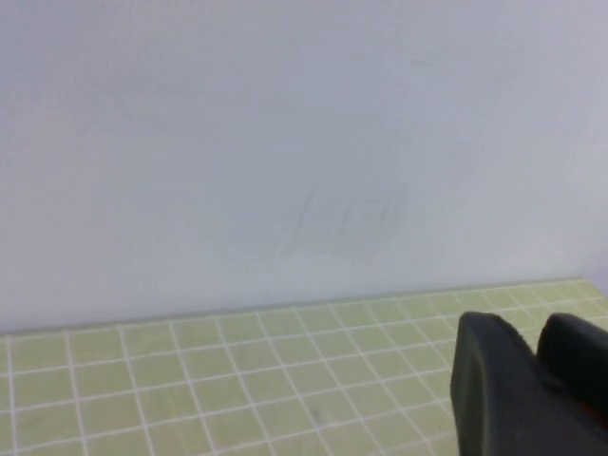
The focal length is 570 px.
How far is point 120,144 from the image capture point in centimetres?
46.9

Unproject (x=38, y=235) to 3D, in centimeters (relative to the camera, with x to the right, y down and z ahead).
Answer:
(-21.9, -0.1, 48.8)

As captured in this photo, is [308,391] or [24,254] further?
[308,391]

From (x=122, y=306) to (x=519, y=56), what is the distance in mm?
467

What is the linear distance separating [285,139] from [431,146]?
0.173 meters

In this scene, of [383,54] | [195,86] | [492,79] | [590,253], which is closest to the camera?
[195,86]

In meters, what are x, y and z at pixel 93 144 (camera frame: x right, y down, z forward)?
(-0.163, -0.073, 0.461)

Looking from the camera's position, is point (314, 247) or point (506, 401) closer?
point (506, 401)

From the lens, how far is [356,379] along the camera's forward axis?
1.888 feet

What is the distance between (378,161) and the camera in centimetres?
59.4

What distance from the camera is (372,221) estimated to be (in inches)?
25.29

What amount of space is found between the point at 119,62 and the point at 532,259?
620 mm

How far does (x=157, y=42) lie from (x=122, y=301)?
0.835ft

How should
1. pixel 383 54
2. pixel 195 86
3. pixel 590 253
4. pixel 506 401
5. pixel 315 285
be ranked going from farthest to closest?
pixel 590 253 → pixel 315 285 → pixel 383 54 → pixel 195 86 → pixel 506 401

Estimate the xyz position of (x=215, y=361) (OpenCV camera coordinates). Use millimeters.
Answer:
(-80, 120, 550)

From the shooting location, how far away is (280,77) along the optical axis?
49.1cm

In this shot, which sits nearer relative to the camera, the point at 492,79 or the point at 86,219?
the point at 86,219

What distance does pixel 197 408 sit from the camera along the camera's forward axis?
50.0 cm

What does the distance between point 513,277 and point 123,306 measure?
0.539 meters

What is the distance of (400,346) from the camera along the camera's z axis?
637mm

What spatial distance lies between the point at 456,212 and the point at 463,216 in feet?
0.046

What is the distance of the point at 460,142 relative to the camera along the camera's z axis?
0.624m

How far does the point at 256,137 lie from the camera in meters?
0.517
